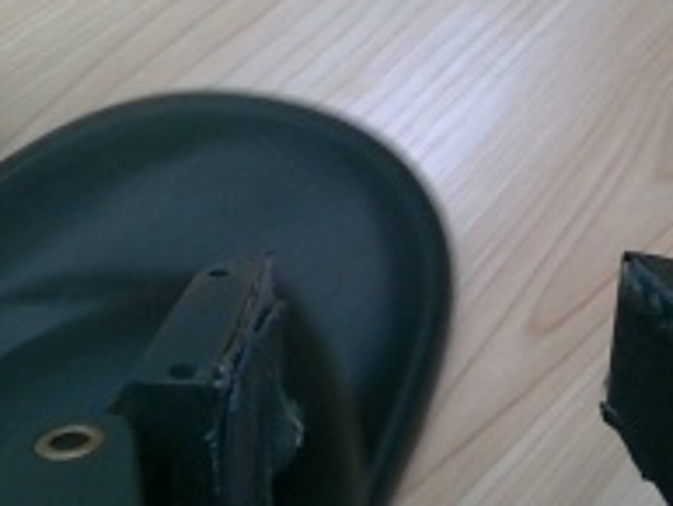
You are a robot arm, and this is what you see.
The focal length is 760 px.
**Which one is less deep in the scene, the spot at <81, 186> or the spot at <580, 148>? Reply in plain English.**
Pretty sure it's the spot at <81, 186>.

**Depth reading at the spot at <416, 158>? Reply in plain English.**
Depth: 19.4 centimetres.

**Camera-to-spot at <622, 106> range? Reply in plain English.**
Depth: 20.5 centimetres.

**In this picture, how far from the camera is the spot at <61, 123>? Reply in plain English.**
Maybe 19.0 centimetres.

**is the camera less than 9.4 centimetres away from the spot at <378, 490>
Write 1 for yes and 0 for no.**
0

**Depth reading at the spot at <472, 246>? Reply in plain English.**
It's roughly 18.6 centimetres from the lens.

